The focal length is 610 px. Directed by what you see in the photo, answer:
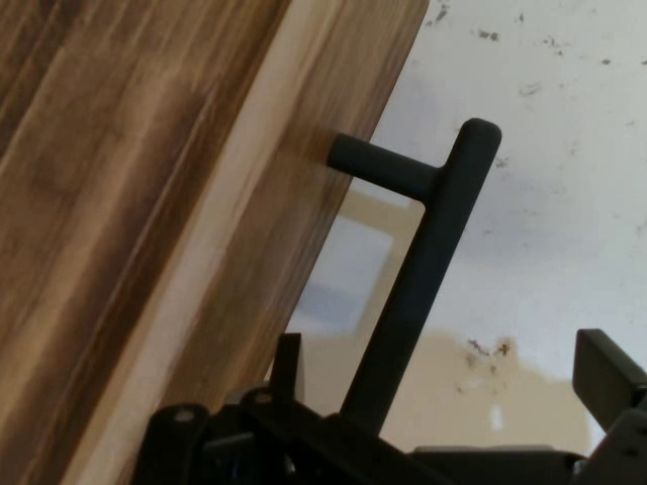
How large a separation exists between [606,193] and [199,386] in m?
0.193

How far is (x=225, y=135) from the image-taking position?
0.167 m

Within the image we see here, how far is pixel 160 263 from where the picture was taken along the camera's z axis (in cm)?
16.4

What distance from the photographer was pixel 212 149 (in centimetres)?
16.6

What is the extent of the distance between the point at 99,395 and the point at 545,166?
21.2 cm

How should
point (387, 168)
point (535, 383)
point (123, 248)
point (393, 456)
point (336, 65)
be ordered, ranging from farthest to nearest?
point (535, 383) > point (387, 168) > point (336, 65) > point (123, 248) > point (393, 456)

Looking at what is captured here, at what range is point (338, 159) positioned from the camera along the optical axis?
0.747 feet

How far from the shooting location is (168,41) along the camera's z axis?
0.168 m

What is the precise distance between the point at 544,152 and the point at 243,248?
16.5cm

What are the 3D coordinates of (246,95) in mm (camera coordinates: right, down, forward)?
(-21, -40, 168)

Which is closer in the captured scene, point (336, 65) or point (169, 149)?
point (169, 149)

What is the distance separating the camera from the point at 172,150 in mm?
164

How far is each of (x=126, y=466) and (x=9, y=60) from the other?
0.118 meters

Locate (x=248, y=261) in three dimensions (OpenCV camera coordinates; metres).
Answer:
(-0.024, 0.006, 0.190)

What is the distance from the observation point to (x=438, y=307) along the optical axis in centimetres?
27.5

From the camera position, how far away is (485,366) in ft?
0.874

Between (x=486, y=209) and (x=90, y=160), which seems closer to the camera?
(x=90, y=160)

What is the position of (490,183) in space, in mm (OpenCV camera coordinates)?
(77, -27, 283)

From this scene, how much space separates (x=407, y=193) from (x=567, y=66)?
4.88 inches

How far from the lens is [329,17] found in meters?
0.175

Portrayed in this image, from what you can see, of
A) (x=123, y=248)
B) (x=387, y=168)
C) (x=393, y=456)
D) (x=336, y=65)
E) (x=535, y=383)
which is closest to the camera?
(x=393, y=456)

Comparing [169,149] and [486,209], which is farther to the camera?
[486,209]

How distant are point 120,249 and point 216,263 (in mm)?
25
